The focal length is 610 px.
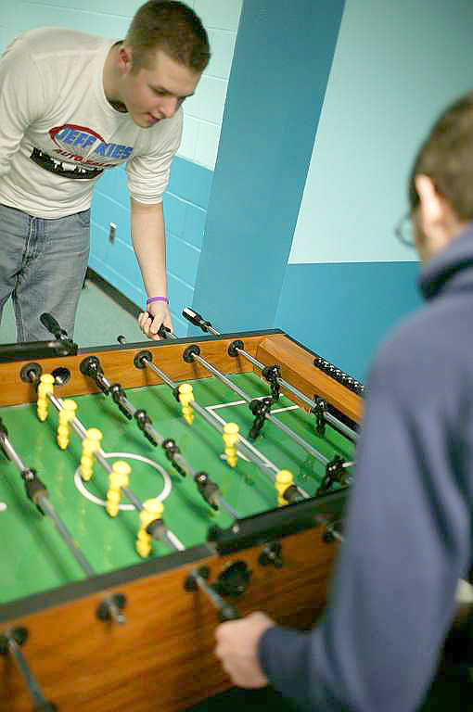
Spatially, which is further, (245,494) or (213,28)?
(213,28)

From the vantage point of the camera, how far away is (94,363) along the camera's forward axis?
5.11 feet

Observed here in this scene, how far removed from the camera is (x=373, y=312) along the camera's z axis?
3404 millimetres

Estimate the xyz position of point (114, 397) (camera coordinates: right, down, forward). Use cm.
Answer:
(-30, 10, 150)

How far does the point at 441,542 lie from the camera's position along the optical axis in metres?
0.66

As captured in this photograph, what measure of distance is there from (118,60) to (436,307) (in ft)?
4.67

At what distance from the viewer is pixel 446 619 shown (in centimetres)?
71

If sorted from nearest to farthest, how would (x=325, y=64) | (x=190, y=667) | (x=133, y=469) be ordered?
1. (x=190, y=667)
2. (x=133, y=469)
3. (x=325, y=64)

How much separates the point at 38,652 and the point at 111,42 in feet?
5.41

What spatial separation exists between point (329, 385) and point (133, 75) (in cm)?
101

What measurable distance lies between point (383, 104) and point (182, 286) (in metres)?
1.55

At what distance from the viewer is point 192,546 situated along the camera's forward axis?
1084 mm

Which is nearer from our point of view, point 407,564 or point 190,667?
point 407,564

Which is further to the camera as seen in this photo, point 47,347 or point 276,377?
point 276,377

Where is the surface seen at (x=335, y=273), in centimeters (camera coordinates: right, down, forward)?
(51, -42, 311)

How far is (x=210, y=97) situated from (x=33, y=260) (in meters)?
1.82

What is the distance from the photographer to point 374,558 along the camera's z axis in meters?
0.66

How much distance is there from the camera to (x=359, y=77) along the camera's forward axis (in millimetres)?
2676

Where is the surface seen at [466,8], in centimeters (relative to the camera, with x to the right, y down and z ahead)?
(113, -171, 299)

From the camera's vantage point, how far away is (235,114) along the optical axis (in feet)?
9.71

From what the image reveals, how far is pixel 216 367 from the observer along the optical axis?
6.11 ft

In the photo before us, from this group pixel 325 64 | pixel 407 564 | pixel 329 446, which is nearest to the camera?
pixel 407 564

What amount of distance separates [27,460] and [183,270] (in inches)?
99.2
